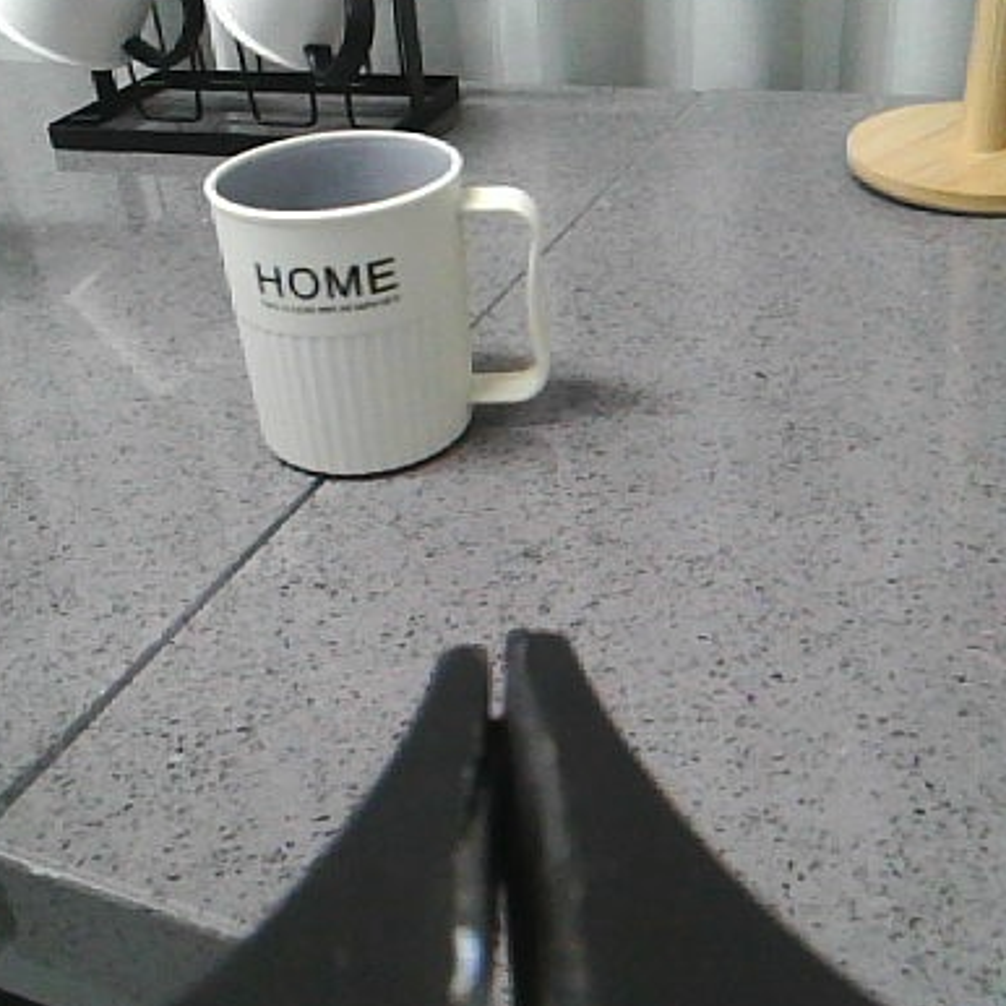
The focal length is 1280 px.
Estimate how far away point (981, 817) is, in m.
0.292
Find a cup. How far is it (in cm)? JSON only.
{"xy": [337, 225], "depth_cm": 38.3}
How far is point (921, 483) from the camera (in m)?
0.406
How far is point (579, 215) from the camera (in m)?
0.625
